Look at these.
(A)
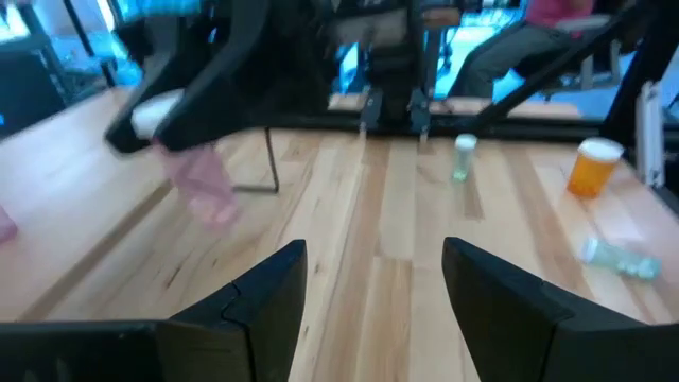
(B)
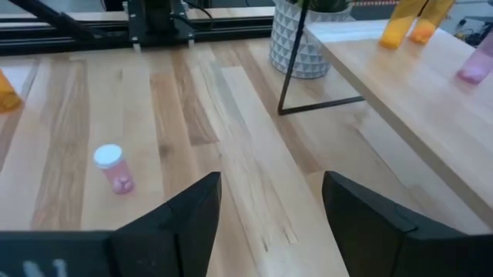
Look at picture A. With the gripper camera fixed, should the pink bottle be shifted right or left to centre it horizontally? right
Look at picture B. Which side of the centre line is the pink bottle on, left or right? left
